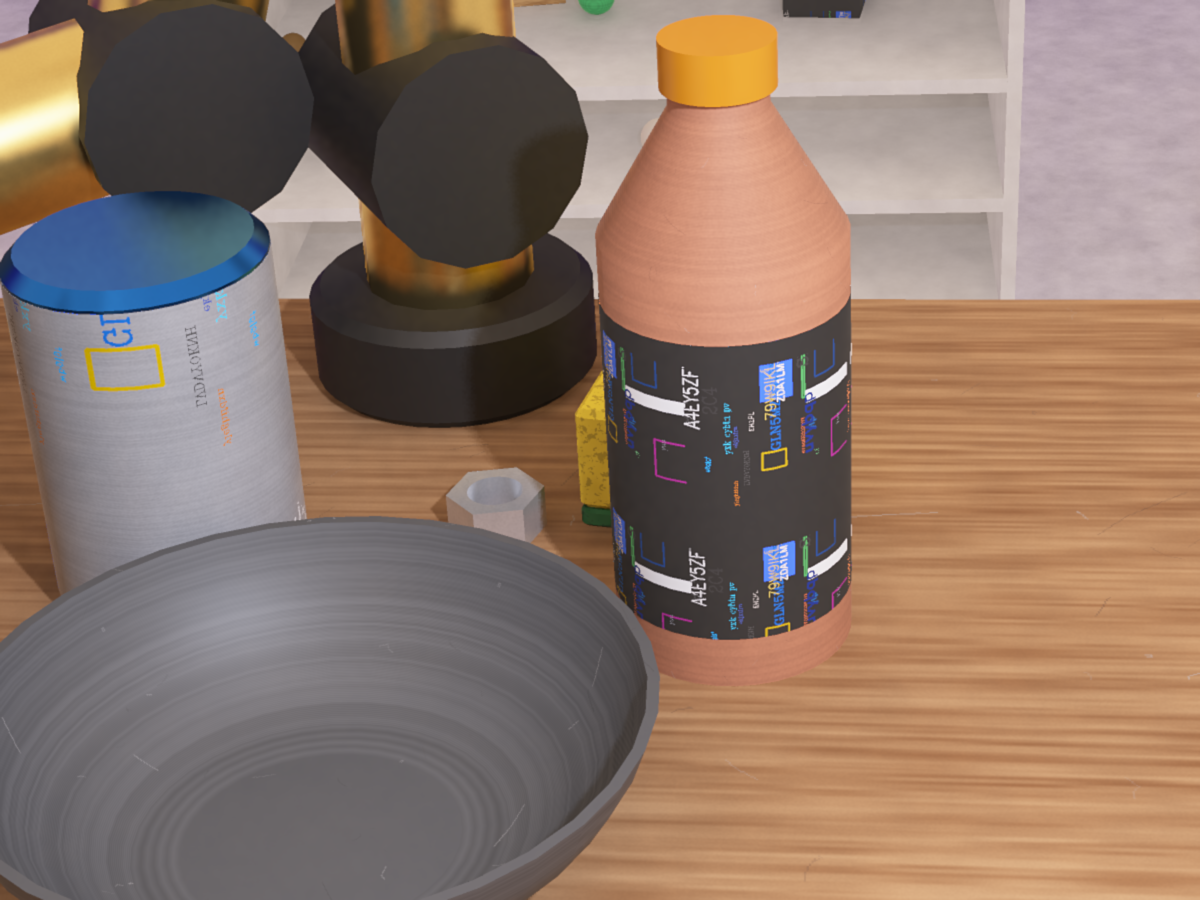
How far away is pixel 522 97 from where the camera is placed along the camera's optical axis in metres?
0.748

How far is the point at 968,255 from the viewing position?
108.25 inches

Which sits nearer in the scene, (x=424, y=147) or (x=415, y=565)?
(x=415, y=565)

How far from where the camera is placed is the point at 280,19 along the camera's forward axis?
276.8 centimetres

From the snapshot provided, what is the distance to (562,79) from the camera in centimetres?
75.1

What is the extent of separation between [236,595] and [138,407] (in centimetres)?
5.7

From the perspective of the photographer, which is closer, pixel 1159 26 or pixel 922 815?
pixel 922 815

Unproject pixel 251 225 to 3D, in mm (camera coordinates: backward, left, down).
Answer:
(-666, 96, -62)

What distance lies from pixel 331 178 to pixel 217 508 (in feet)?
6.777

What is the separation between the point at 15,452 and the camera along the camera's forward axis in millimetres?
790

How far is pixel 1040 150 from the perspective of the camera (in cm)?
339.0

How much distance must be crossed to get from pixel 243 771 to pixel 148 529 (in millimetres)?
80

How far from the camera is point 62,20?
76.2cm

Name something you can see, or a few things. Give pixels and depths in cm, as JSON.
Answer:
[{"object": "nut", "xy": [499, 503], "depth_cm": 73.6}, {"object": "bottle", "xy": [728, 372], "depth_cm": 60.6}]

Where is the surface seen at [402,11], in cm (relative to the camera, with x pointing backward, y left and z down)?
(-73.7, 6.0, -13.4)

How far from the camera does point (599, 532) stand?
0.726m

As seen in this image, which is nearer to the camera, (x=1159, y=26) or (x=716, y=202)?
(x=716, y=202)

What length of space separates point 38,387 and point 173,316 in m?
0.047
